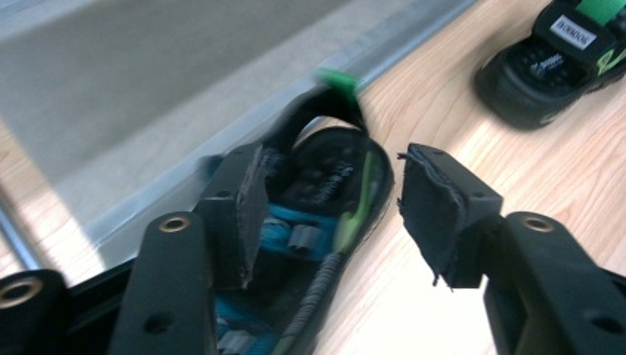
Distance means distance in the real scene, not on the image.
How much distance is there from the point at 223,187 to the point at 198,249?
0.064ft

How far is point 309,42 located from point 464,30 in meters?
0.158

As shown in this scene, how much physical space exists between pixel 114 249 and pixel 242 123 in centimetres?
11.9

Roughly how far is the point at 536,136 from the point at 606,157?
0.060m

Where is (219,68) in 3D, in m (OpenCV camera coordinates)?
(-0.076, -0.089, 0.260)

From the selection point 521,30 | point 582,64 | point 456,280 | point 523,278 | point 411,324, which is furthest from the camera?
point 521,30

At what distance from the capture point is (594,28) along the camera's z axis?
204 millimetres

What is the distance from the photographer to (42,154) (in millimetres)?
215

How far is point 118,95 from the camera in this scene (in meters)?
0.240

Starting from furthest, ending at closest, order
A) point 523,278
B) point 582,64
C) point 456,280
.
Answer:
1. point 582,64
2. point 456,280
3. point 523,278

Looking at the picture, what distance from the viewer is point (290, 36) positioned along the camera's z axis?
283 millimetres

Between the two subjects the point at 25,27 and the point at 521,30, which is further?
the point at 521,30

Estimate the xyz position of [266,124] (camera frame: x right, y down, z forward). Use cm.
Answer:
(-3.5, -4.0, 24.3)

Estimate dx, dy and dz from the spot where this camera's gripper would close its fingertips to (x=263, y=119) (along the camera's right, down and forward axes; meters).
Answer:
(-0.043, -0.040, 0.137)

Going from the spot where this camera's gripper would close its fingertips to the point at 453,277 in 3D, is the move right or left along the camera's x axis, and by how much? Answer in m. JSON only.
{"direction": "right", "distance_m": 0.031}

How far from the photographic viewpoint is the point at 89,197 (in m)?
0.207

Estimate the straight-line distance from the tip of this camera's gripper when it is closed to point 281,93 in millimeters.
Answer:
164

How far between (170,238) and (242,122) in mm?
183

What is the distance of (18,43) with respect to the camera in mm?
248

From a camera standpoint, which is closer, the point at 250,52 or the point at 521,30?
the point at 250,52

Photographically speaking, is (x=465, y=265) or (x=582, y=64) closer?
(x=465, y=265)

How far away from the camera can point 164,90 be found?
0.246 m

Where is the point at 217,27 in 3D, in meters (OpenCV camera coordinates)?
(-0.083, -0.131, 0.278)

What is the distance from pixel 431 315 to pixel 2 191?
282 millimetres

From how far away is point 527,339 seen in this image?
57 mm

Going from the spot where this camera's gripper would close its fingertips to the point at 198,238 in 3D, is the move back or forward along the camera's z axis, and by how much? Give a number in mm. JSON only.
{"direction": "back", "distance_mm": 39}

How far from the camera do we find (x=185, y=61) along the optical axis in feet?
0.852
